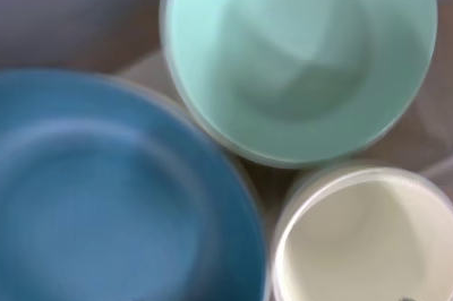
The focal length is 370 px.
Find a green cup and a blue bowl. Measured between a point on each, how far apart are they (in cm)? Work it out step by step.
Green cup: pixel (299, 60), depth ~ 21.7 cm
Blue bowl: pixel (85, 217), depth ~ 22.9 cm
Offset in the image plane ~ 16.3 cm
Depth offset = 22.9 - 21.7 = 1.2 cm
Distance = sqrt(offset in the image plane**2 + depth offset**2) = sqrt(16.3**2 + 1.2**2) = 16.3 cm
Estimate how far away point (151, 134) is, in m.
0.199
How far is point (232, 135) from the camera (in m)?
0.187
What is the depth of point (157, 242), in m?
0.237
